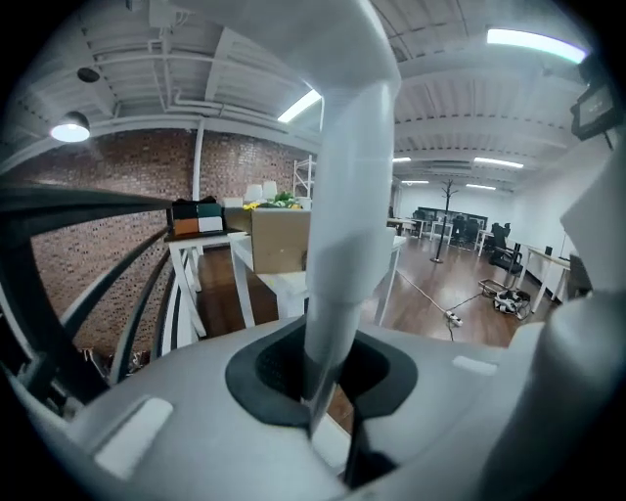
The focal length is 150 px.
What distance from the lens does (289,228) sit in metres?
0.287

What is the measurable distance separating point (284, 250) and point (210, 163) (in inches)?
112.72

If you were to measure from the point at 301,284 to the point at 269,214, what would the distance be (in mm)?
143

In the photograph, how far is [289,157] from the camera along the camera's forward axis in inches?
116.26

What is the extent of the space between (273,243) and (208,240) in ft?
2.124

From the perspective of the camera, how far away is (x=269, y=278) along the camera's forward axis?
295mm

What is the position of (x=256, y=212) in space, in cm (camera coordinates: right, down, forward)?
(-10.6, -6.7, 25.5)

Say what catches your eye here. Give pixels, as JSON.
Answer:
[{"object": "thick white handle", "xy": [347, 195]}]

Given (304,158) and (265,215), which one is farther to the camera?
(304,158)

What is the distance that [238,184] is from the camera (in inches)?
96.78

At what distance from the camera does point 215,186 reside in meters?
2.205

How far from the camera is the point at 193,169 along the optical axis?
184.6 cm

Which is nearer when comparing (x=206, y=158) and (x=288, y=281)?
(x=288, y=281)

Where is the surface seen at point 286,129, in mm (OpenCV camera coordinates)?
(-577, -2407, 2456)

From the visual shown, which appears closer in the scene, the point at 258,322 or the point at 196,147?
the point at 258,322

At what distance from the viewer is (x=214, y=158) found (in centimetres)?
203.6

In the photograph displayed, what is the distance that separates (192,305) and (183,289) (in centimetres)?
12.5

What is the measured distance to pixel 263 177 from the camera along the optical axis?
2737 mm
